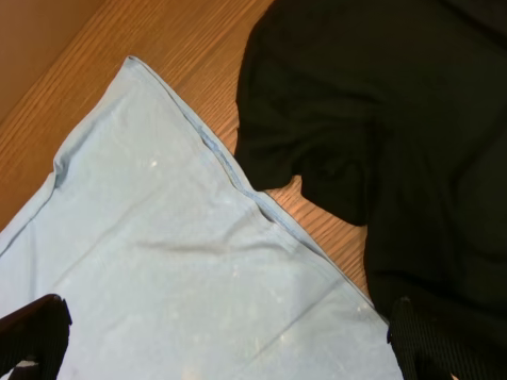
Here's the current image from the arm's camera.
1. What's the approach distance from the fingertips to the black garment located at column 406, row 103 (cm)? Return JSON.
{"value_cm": 28.4}
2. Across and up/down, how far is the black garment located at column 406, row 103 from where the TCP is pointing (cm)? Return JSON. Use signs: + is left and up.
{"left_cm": -17.9, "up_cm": 0.3}
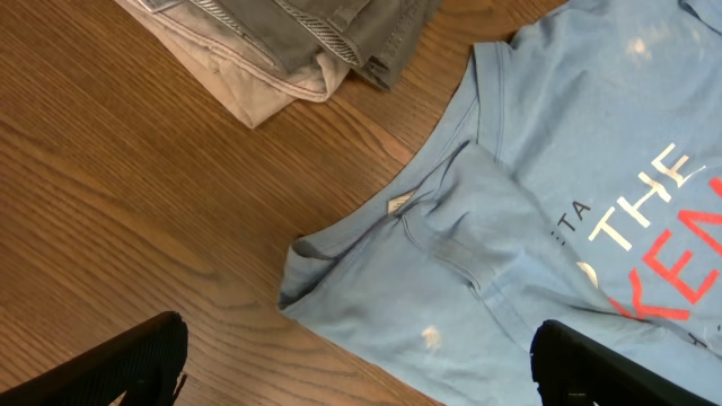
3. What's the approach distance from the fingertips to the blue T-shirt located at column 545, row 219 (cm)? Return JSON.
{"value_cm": 17.2}
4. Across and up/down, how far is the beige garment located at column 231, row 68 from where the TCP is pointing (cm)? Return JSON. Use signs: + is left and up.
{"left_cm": 8.8, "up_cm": 4.6}
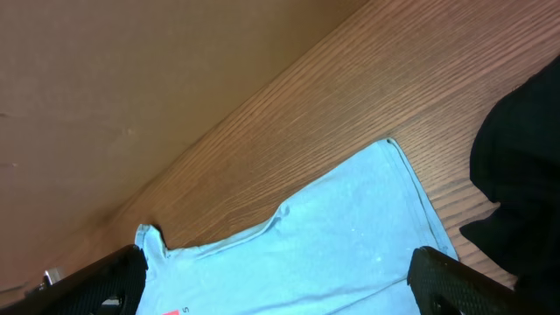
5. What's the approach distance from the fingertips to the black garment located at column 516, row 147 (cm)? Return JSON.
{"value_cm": 17.6}
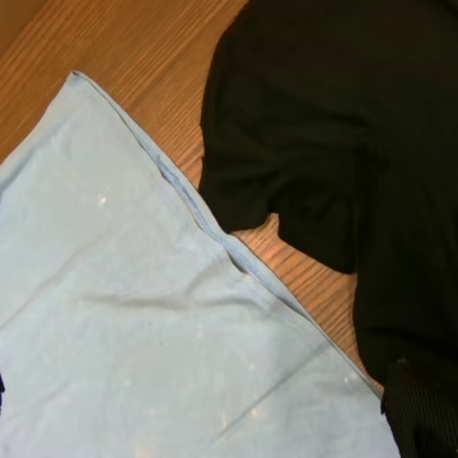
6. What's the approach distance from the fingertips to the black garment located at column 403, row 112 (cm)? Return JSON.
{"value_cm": 29.2}
